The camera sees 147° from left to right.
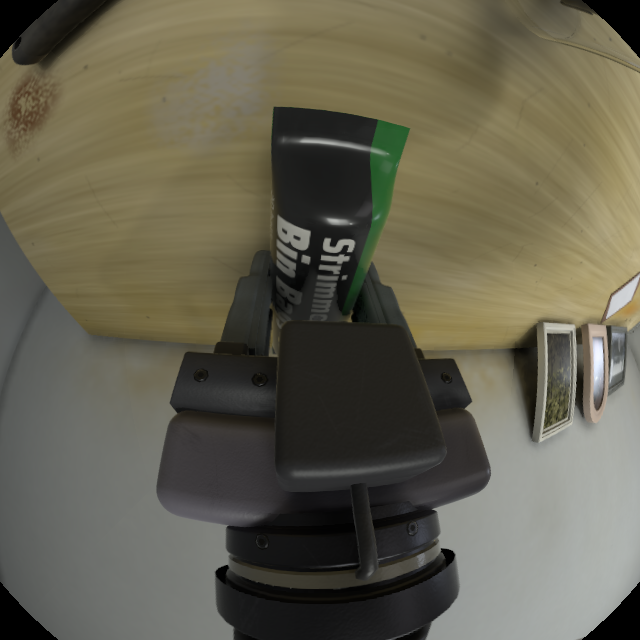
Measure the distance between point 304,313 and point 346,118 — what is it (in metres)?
0.089

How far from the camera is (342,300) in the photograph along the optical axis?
116mm

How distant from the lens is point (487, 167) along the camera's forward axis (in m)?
0.128

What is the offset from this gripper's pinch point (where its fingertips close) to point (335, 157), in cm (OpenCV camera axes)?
(1.0, -3.0, -7.6)

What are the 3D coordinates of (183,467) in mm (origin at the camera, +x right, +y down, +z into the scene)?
(-32, 35, 46)

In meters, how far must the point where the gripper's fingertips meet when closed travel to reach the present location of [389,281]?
0.105

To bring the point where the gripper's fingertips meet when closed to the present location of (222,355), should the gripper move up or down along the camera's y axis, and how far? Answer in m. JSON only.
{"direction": "down", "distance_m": 0.041}

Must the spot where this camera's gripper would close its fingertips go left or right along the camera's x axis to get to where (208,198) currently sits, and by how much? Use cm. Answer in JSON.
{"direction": "left", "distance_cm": 7.4}

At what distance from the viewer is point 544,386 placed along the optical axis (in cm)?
28.4

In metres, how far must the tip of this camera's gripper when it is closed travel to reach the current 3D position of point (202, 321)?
0.181

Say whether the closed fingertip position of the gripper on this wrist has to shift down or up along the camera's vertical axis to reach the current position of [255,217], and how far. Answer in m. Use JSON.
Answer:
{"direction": "up", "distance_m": 0.045}

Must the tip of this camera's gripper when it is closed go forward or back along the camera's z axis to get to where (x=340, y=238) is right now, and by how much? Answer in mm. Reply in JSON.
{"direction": "back", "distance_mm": 71}

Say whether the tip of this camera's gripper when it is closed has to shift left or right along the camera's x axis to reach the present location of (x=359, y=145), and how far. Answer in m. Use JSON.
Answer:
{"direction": "right", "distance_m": 0.020}

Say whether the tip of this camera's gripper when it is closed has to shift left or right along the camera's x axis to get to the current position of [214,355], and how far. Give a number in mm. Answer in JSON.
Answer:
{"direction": "left", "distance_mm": 28}

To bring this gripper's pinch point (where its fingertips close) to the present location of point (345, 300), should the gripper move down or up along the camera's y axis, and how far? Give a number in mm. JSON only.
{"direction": "down", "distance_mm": 21}

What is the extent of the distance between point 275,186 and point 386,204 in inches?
1.65

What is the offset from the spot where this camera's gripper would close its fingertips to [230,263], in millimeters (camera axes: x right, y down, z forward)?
(-73, -19, 48)

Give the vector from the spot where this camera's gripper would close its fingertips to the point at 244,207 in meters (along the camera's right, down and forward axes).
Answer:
(-0.049, -0.050, 0.004)

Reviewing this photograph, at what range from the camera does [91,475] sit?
0.592ft

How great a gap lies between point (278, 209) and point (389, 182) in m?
0.045
